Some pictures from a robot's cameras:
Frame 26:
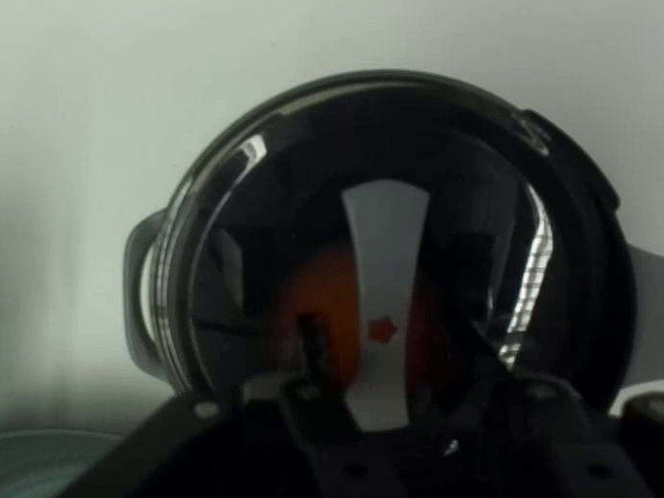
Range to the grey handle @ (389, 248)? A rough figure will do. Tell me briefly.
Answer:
That's 6 inches.
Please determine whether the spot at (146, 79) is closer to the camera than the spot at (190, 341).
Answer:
Nope.
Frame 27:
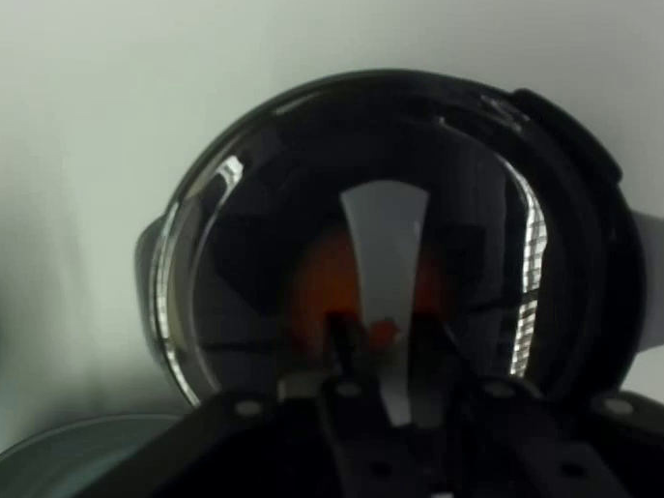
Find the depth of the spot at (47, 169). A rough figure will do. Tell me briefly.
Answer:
Roughly 11 inches from the viewpoint.
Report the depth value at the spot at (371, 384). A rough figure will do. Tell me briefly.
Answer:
I'd say 5 inches.
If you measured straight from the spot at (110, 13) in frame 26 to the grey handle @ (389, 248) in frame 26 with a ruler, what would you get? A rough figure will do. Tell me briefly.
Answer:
About 6 inches.
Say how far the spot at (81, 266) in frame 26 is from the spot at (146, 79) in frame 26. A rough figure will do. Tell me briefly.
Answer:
Just about 3 inches.
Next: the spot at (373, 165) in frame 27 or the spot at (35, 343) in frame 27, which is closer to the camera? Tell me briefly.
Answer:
That would be the spot at (373, 165) in frame 27.
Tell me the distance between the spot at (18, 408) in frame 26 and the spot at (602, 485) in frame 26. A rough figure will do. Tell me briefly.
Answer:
Close to 10 inches.
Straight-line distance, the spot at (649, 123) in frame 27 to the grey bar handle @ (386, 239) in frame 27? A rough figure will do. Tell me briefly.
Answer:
Straight line: 5 inches.
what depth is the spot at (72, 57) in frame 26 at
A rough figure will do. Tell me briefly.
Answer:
Roughly 10 inches.
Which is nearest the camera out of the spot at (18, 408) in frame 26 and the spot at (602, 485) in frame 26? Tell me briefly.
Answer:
The spot at (602, 485) in frame 26, by the look of it.
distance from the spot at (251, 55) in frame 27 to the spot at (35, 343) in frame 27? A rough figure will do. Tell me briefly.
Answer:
That's roughly 6 inches.
